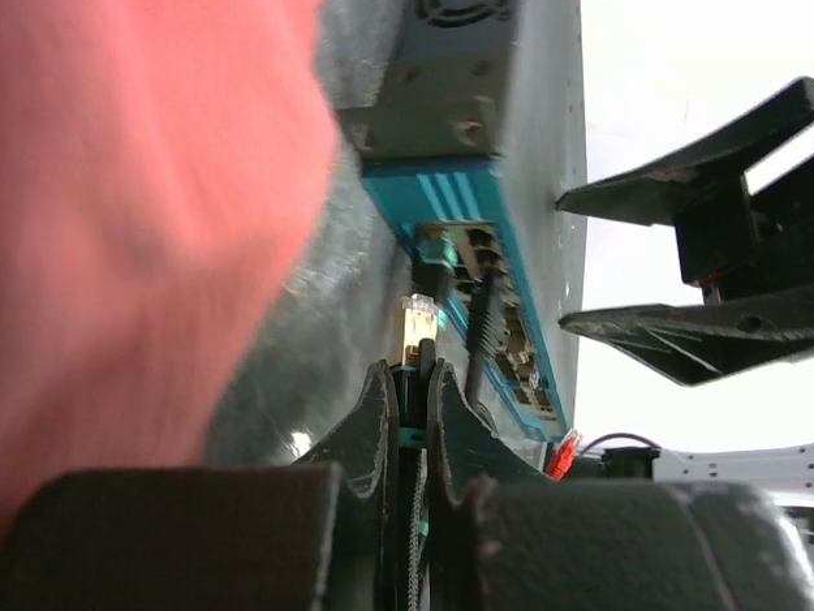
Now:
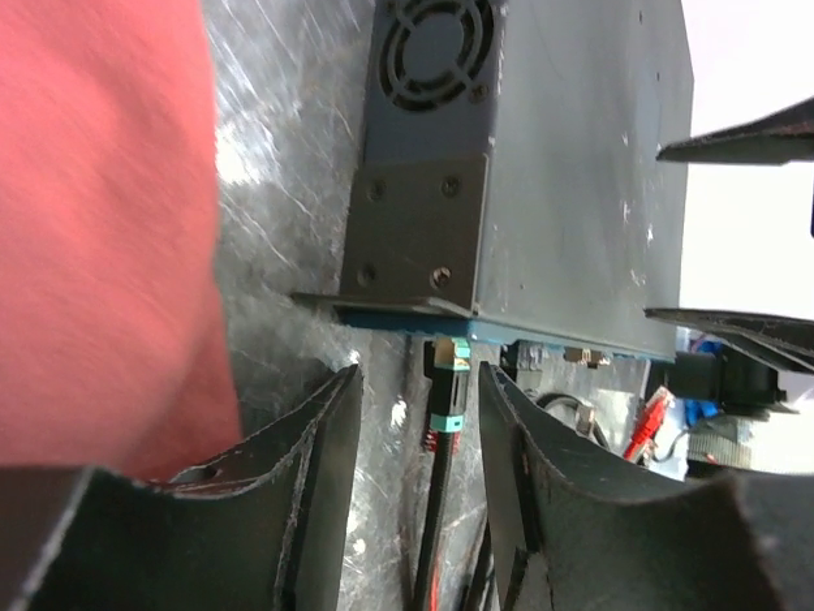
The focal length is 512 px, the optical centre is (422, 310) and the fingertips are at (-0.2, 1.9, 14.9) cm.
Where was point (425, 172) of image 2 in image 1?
[455, 61]
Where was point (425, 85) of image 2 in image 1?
[457, 12]
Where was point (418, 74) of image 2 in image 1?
[452, 5]
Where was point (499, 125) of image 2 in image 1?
[518, 38]
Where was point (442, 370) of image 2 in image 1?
[432, 266]
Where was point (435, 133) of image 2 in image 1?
[465, 39]
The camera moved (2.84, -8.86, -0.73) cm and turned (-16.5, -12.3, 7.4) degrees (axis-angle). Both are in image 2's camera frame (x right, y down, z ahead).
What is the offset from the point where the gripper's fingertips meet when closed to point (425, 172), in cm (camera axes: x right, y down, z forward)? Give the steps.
Same point in image 1: (455, 61)
Lens distortion: small
With the camera's turn undone = (455, 61) rotated by (16.5, 12.3, -7.4) degrees = (537, -184)
Shift in y = -184 − 172 = -356 px
Pixels from centre = -184 − 310 = -494 px
Depth = (focal length × move down − pixels from centre × move ahead) / shift = (512 × (-8.86) − (-494) × (-0.73)) / (-356) = (-4536.32 − 360.62) / (-356) = -4896.94 / (-356) = 13.8 cm
Right of the camera = (x − centre x) × depth / focal length = (425 − 422) × 13.8 / 512 = 0.1 cm
Down from the camera = (y − centre y) × depth / focal length = (172 − 310) × 13.8 / 512 = -3.7 cm
From the fingertips = (right, down, depth) − fingertips = (0.1, -3.7, 13.8) − (-0.2, 1.9, 14.9) = (0.3, -5.6, -1.1) cm
If I closed now, would that point be between the fingertips? no
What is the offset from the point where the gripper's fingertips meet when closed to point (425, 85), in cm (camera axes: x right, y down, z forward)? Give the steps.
Same point in image 1: (457, 12)
Lens distortion: small
With the camera's turn undone = (457, 12) rotated by (16.5, 12.3, -7.4) degrees = (533, -262)
Shift in y = -262 − 85 = -347 px
Pixels from centre = -262 − 310 = -572 px
Depth = (focal length × move down − pixels from centre × move ahead) / shift = (512 × (-8.86) − (-572) × (-0.73)) / (-347) = (-4536.32 − 417.56) / (-347) = -4953.88 / (-347) = 14.3 cm
Right of the camera = (x − centre x) × depth / focal length = (425 − 422) × 14.3 / 512 = 0.1 cm
Down from the camera = (y − centre y) × depth / focal length = (85 − 310) × 14.3 / 512 = -6.3 cm
From the fingertips = (right, down, depth) − fingertips = (0.1, -6.3, 14.3) − (-0.2, 1.9, 14.9) = (0.3, -8.2, -0.6) cm
If I closed now, would that point be between the fingertips? no
